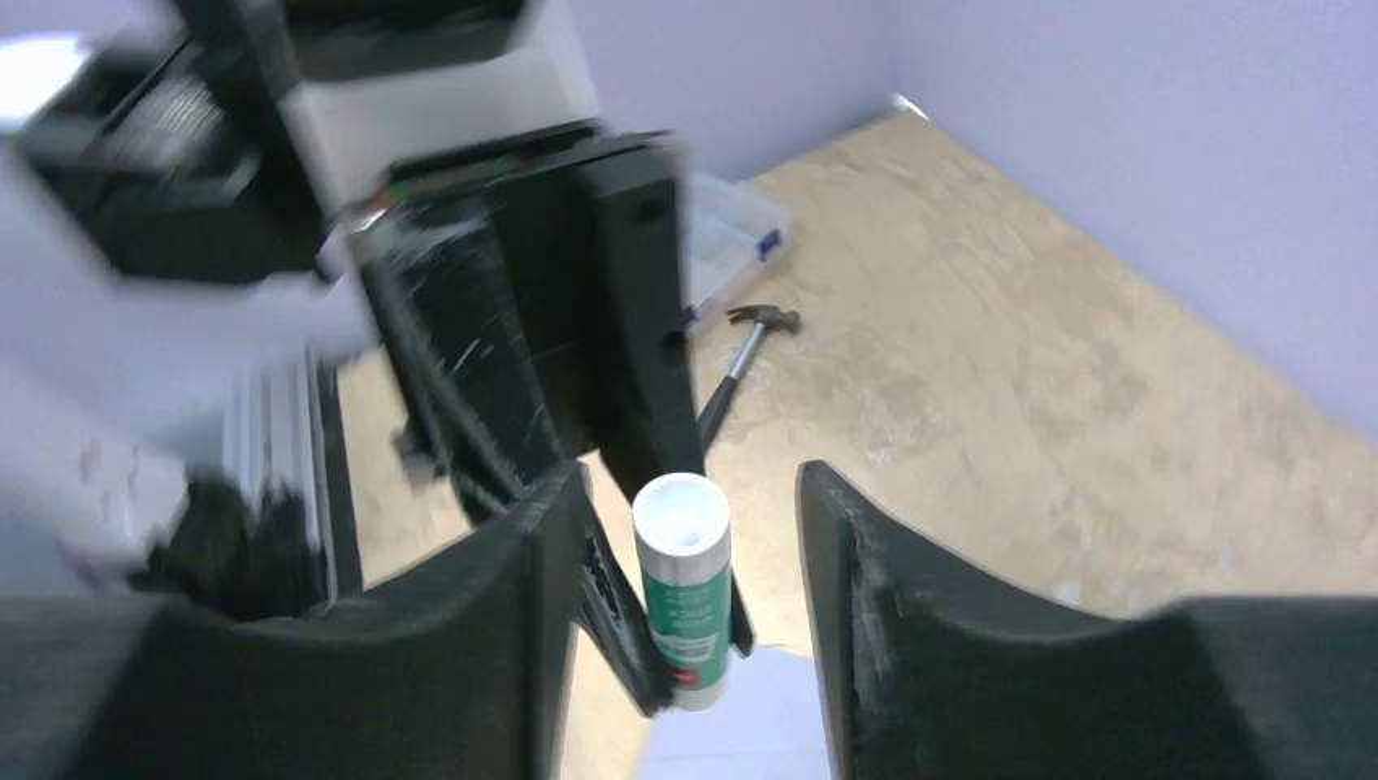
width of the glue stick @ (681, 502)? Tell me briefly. For the glue stick @ (681, 502), the width is 0.018 meters.
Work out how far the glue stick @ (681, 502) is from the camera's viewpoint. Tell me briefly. The glue stick @ (681, 502) sits 0.149 meters from the camera.
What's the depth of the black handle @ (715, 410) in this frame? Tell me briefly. Looking through the camera, the black handle @ (715, 410) is about 0.597 meters away.
